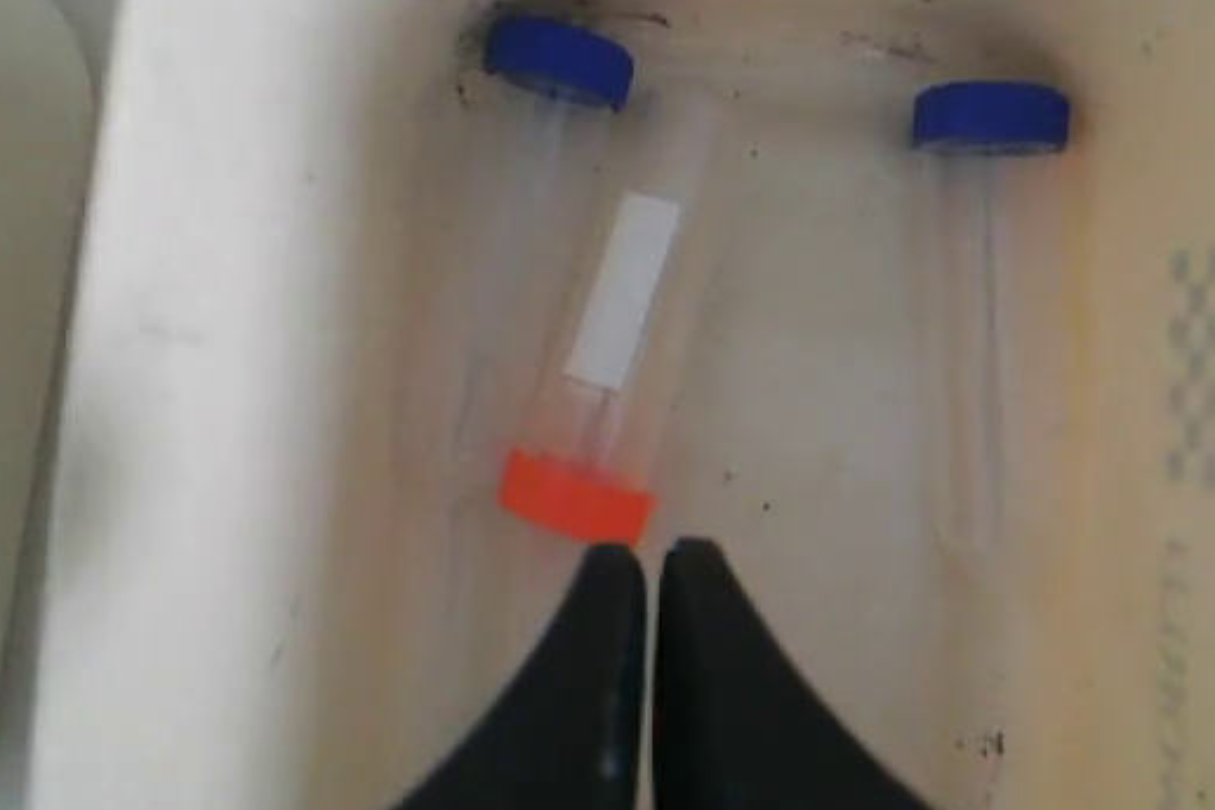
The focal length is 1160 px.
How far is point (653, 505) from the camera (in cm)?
27.8
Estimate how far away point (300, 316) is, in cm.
21.7
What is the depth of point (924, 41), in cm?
28.5
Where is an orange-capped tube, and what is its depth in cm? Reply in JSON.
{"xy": [573, 490], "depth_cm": 26.0}
